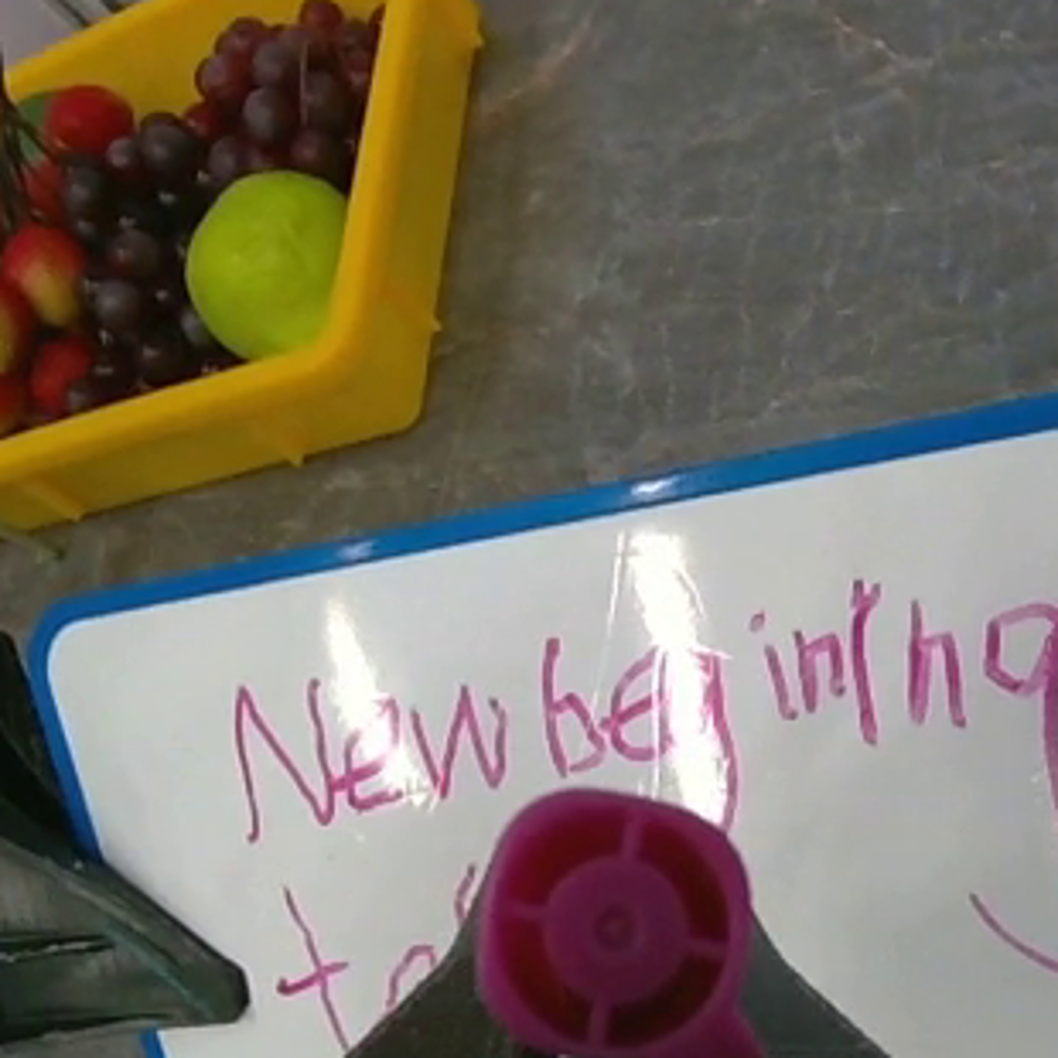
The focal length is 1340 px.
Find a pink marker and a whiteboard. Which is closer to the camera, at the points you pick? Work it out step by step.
Pink marker: pixel (619, 899), depth ~ 8.1 cm
Whiteboard: pixel (1049, 704), depth ~ 23.1 cm
Depths: 8.1 < 23.1
Closer to the camera: pink marker
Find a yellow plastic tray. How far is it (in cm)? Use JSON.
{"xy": [353, 387], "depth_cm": 47.8}
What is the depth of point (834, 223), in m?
0.449
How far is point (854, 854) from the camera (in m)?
0.253
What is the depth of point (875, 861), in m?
0.252
